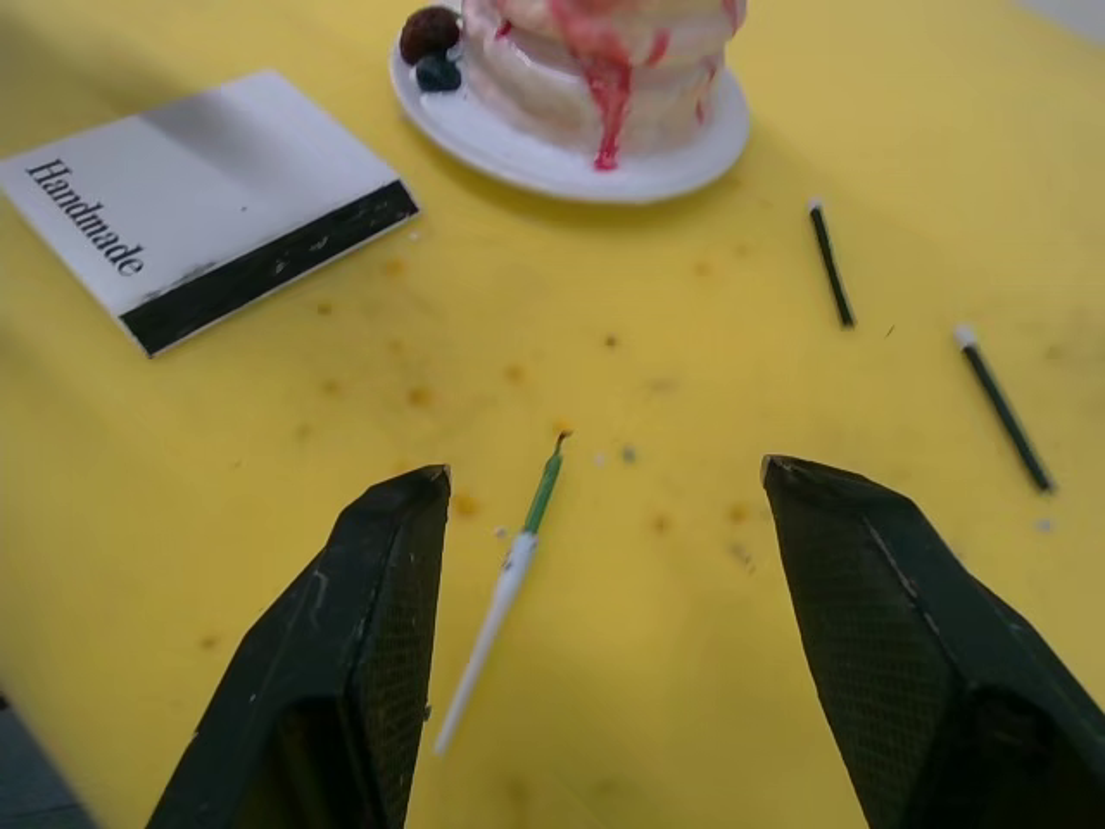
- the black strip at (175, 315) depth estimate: 16.3 cm.
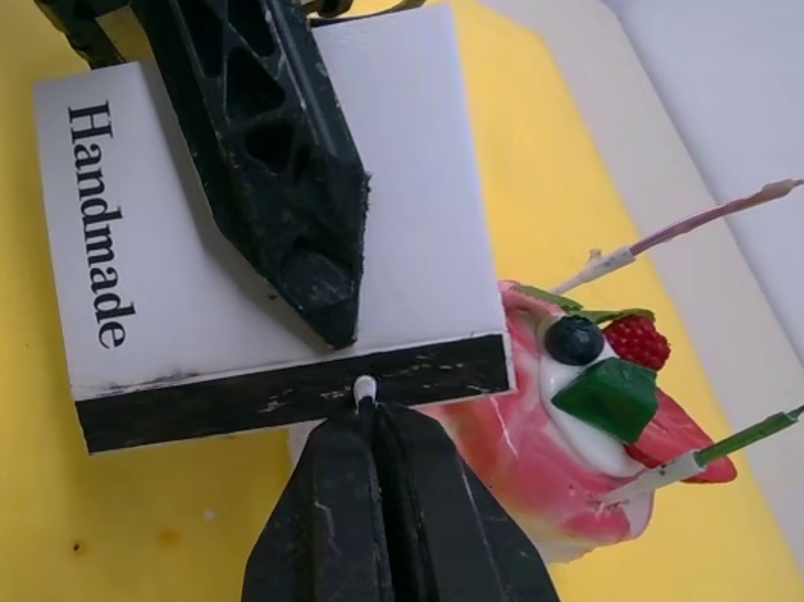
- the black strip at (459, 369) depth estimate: 10.9 cm.
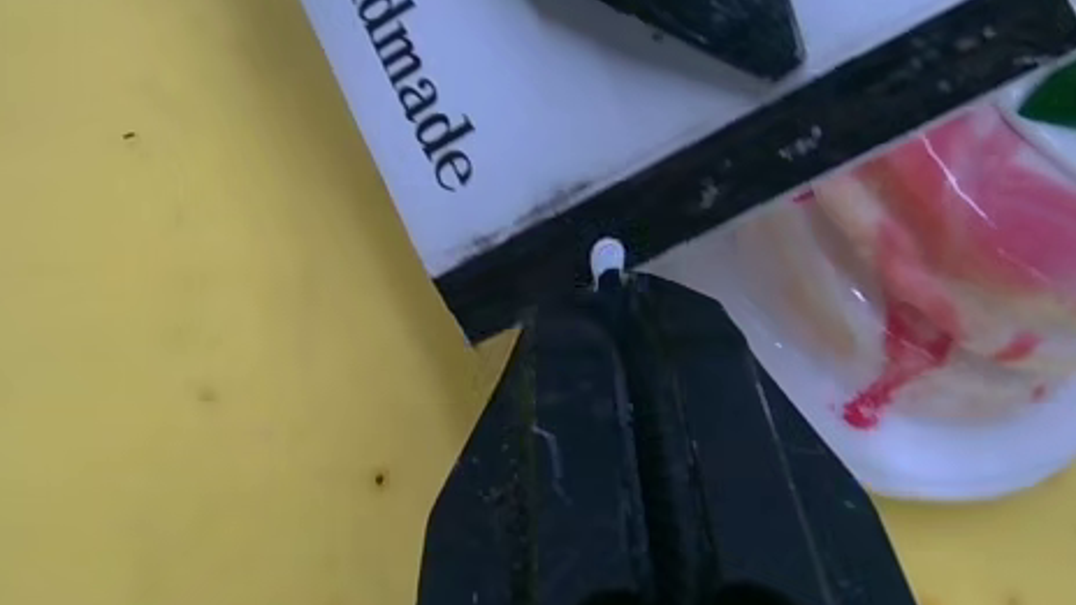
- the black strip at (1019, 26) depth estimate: 9.6 cm.
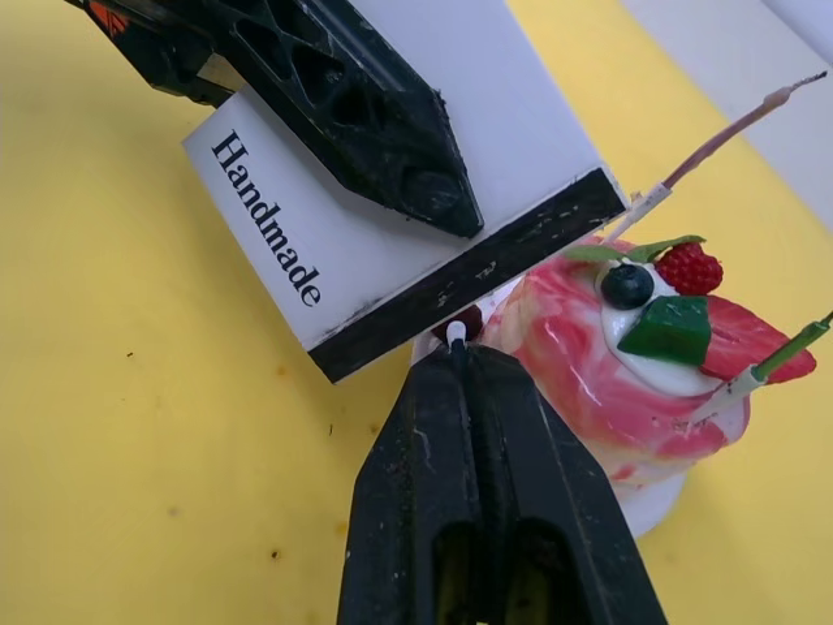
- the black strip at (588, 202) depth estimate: 10.5 cm.
